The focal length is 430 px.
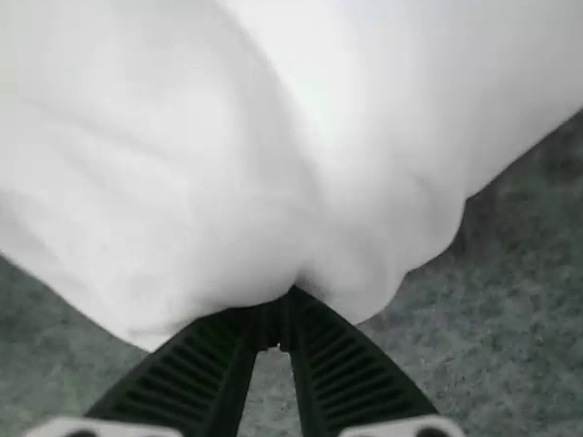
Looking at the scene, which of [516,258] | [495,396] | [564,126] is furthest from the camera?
[495,396]

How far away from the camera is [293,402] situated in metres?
0.164

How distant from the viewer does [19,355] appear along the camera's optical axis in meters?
0.156

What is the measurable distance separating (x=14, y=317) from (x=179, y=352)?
0.272 ft

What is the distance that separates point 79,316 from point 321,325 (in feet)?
0.283

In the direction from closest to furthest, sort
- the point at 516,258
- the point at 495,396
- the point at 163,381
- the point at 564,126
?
the point at 163,381
the point at 564,126
the point at 516,258
the point at 495,396

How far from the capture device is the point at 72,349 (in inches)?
6.04

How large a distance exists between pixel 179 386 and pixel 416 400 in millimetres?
47

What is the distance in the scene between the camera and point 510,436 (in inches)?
6.66

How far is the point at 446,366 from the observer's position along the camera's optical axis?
0.152 meters

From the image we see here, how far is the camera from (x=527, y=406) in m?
0.161

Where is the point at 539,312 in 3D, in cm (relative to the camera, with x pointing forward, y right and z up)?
(13.9, 8.0, -3.0)

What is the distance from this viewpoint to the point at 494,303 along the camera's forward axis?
137 mm

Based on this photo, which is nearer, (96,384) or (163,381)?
(163,381)

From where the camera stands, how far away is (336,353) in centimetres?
9.8

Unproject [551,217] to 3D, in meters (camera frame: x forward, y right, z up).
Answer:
(0.121, 0.073, 0.000)

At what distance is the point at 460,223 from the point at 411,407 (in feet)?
0.198

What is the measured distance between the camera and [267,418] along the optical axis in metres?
0.169

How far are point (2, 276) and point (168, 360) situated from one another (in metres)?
0.079

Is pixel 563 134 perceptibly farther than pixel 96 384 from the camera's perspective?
No

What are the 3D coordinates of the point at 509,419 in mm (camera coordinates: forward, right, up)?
(164, 83, -77)

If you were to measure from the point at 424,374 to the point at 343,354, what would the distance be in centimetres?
7.2

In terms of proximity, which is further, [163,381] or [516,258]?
[516,258]
